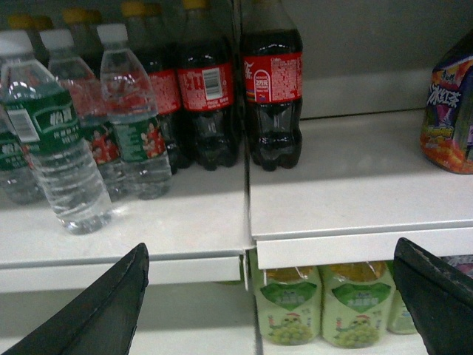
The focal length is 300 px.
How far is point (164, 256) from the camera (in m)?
0.323
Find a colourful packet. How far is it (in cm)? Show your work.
Pixel: (449, 119)
Endpoints: (446, 52), (446, 169)
Size in pixels = 169 − 52 = 117 px
True size ≈ 15.0 cm
Depth = focal length × true size ÷ size in pixels = 300 × 15.0 ÷ 117 = 38.5 cm
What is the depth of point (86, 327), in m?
0.065
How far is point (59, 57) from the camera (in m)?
0.338
